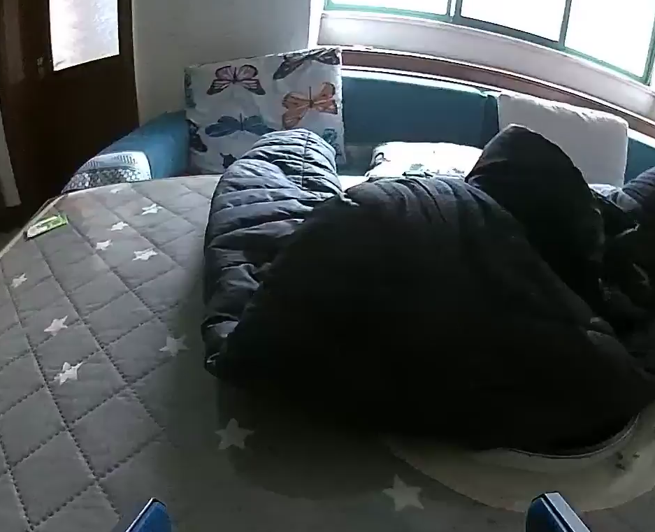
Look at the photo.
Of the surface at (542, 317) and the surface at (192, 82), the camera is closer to the surface at (542, 317).
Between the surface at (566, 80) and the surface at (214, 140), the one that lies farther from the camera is the surface at (566, 80).
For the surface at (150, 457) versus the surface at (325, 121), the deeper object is the surface at (325, 121).
